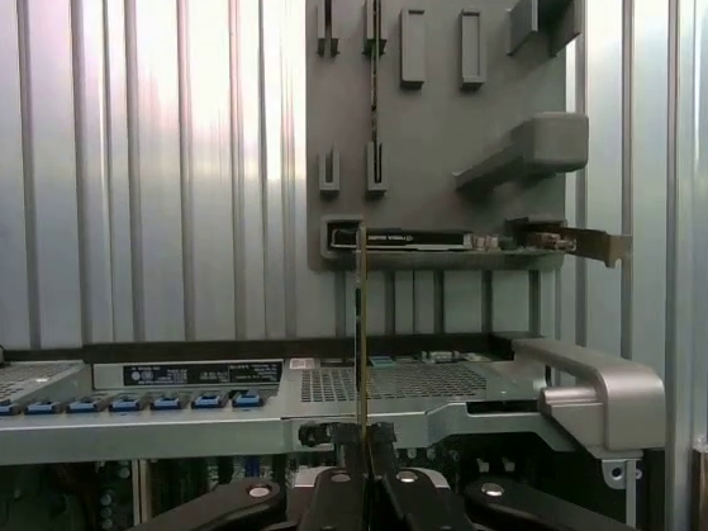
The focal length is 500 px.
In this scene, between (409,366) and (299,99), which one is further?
(299,99)

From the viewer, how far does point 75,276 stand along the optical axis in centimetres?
37.7

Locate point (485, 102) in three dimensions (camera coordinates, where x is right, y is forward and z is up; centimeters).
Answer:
(10.3, 39.9, 12.8)

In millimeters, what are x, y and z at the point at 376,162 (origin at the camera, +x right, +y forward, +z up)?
(17, 371, 75)

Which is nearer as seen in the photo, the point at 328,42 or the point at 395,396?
the point at 395,396

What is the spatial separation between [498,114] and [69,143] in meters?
0.33

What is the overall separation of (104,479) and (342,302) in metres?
0.22

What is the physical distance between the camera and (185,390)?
0.36 metres

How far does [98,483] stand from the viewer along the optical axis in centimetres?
35.5

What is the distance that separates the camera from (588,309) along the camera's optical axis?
41.5 centimetres

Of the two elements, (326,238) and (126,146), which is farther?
(126,146)

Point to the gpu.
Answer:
[361, 318]

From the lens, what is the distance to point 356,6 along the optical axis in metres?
0.39

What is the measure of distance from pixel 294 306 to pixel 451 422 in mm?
180

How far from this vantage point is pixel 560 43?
0.39 meters

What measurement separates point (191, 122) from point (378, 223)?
0.541ft

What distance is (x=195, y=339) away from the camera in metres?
0.38

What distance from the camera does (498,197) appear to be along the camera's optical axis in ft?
1.31
